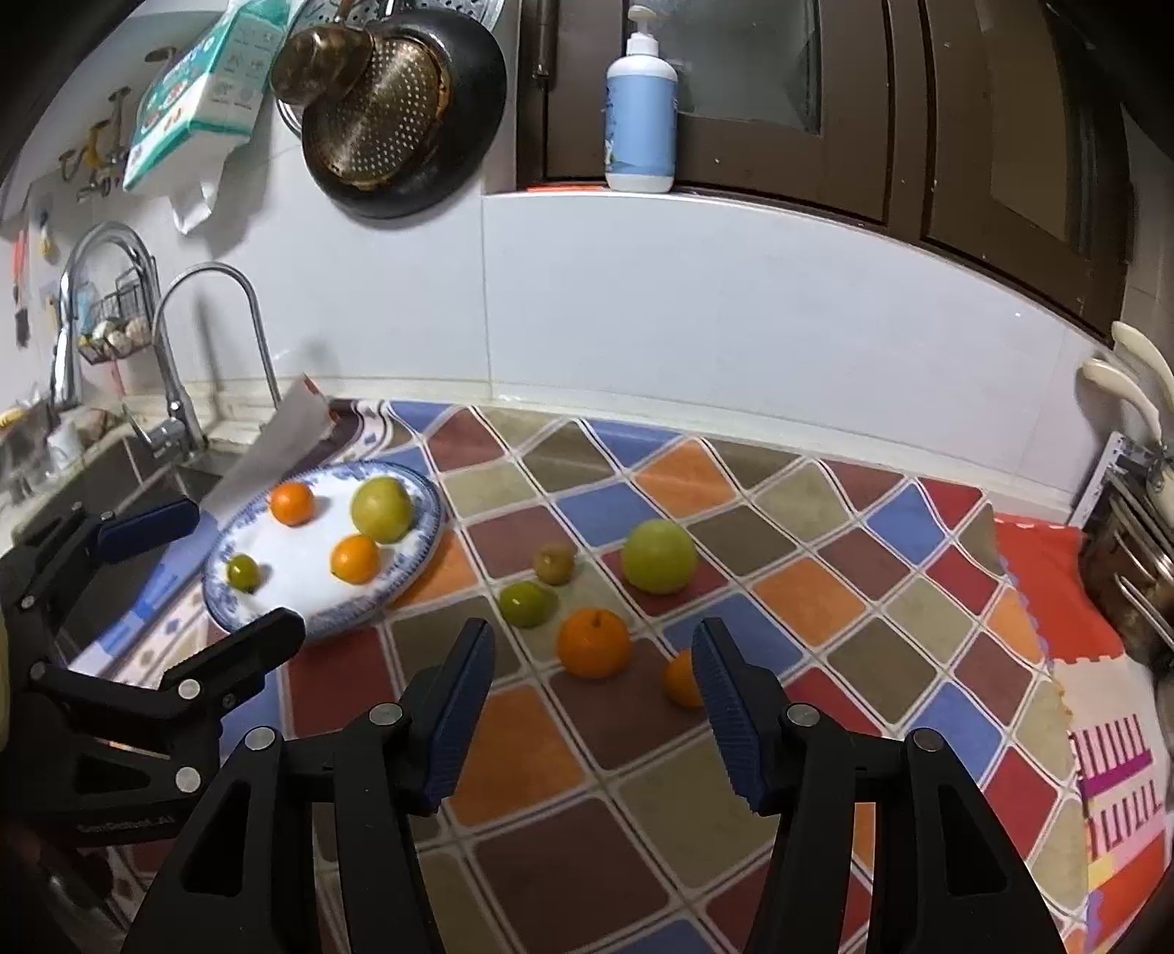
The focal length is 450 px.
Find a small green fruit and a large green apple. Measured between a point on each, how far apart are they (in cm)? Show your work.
Small green fruit: pixel (243, 571), depth ≈ 26.4 cm
Large green apple: pixel (659, 556), depth ≈ 28.2 cm
Gap across the image ≈ 30.6 cm
Depth gap = 28.2 - 26.4 = 1.8 cm
Straight-line distance = √(gap across the image² + depth gap²) = √(30.6² + 1.8²) = 30.7 cm
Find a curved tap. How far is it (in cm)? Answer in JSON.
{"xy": [258, 323], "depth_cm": 33.7}
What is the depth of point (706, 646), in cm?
10.3
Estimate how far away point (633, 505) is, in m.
0.379
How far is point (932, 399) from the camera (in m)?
0.335
